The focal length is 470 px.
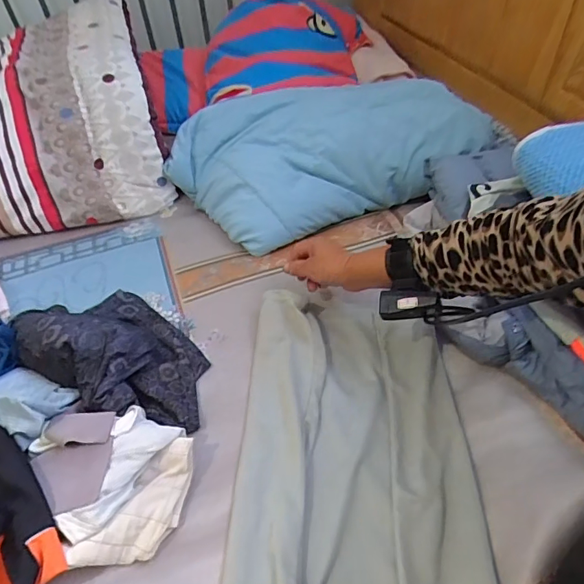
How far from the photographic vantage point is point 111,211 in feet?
2.81

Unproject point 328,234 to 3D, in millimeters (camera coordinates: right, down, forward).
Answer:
(63, -100, 807)

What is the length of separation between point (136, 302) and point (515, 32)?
819 millimetres

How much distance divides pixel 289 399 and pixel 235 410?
7.1 cm

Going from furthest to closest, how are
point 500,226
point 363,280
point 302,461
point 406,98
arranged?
point 406,98 > point 363,280 > point 302,461 > point 500,226

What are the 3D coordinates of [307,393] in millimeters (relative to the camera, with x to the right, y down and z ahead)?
(21, 134, 610)

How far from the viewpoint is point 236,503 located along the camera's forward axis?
522 mm

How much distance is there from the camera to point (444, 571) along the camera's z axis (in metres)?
0.45

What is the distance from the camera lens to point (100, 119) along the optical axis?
2.682 ft

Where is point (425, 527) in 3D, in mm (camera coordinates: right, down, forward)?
(138, 244, 483)

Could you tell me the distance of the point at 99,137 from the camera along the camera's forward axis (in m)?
0.83

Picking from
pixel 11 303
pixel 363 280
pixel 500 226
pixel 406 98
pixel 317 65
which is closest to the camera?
pixel 500 226

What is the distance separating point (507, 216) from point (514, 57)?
563 mm

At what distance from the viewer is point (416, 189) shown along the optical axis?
81.0 centimetres

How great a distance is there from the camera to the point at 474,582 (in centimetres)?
44.4

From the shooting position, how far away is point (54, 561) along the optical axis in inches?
18.05

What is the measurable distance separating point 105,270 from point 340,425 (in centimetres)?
46.3

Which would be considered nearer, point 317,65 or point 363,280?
point 363,280

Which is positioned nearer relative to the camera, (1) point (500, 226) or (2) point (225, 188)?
(1) point (500, 226)

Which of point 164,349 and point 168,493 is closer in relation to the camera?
point 168,493

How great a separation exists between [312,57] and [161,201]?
0.48 m

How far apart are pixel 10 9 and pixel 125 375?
4.023 ft

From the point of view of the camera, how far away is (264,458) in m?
0.56
